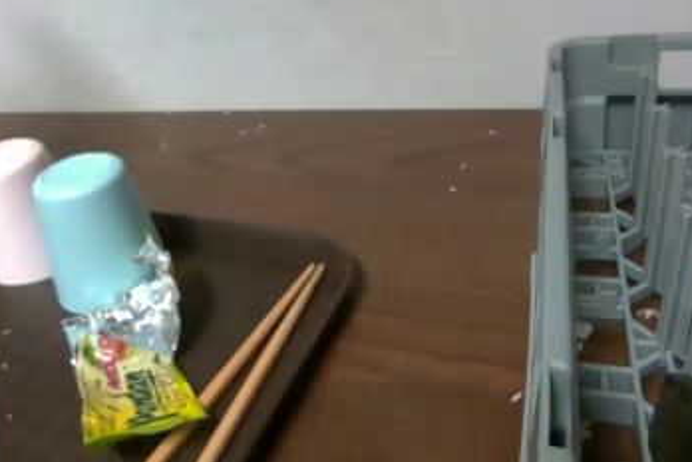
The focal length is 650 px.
Q1. Please estimate the fingertips' distance from the wrapper at (x=136, y=367). Answer in centimeters.
A1. 24.5 centimetres

